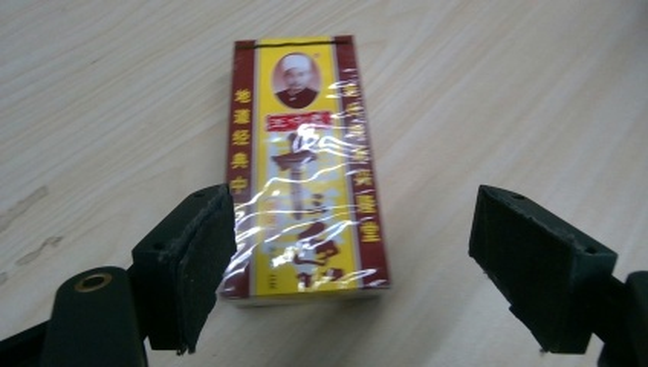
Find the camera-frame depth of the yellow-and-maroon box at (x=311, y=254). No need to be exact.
12 centimeters
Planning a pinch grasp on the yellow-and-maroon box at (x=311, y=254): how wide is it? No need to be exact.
6 centimeters
